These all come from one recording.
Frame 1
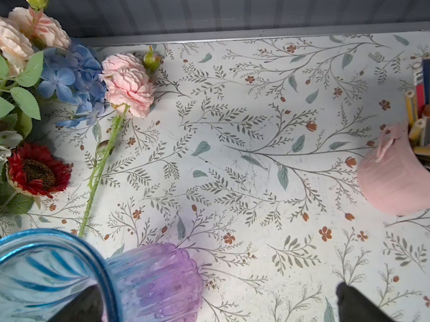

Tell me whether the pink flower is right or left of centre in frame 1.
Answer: left
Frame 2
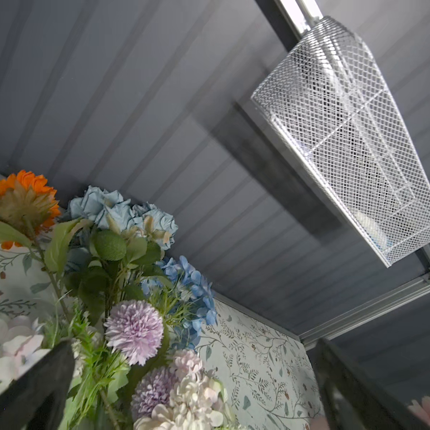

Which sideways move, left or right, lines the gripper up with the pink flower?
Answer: left
